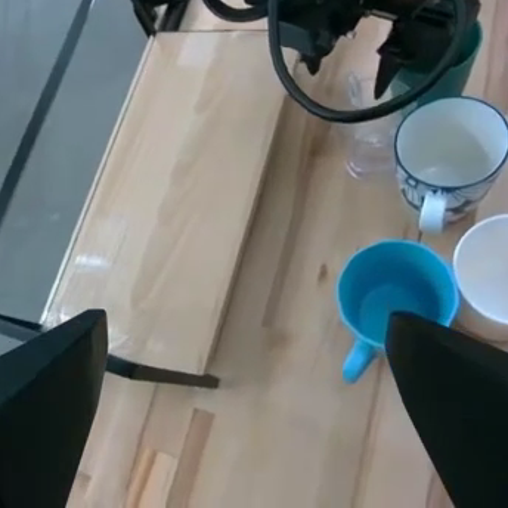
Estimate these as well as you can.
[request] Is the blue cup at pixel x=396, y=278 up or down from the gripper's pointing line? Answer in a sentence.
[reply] Move the gripper down.
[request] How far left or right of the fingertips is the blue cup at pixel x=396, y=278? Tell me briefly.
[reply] 16.2 centimeters to the right, more or less.
